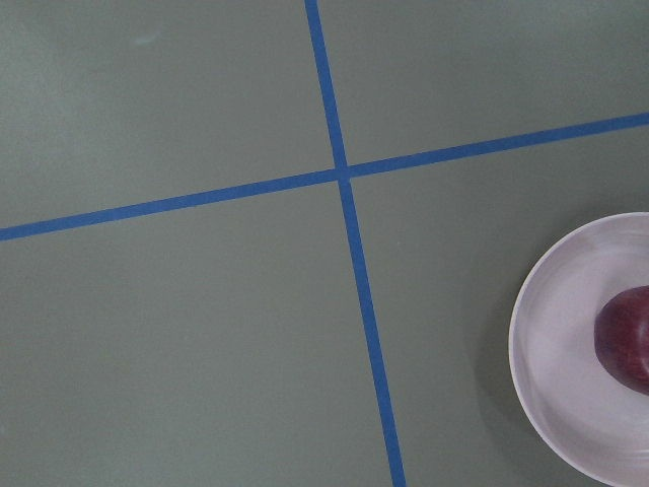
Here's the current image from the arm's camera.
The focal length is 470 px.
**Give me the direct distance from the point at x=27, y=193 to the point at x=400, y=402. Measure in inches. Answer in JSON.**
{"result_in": 13.5}

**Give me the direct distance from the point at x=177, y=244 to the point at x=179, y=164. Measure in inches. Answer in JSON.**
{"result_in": 2.5}

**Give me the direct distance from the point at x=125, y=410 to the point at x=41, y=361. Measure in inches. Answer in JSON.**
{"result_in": 3.1}

